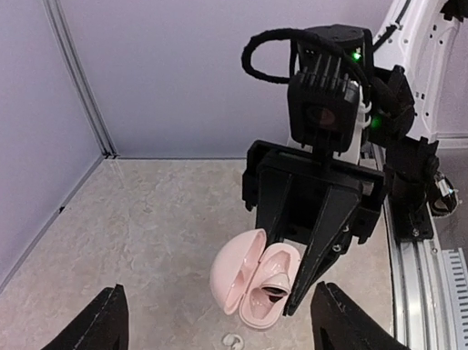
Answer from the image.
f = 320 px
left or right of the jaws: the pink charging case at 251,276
Right, that's it.

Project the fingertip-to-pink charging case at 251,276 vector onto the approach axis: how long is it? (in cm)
4.5 centimeters more.

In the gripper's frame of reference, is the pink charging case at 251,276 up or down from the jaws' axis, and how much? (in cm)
Move 4.1 centimeters down.

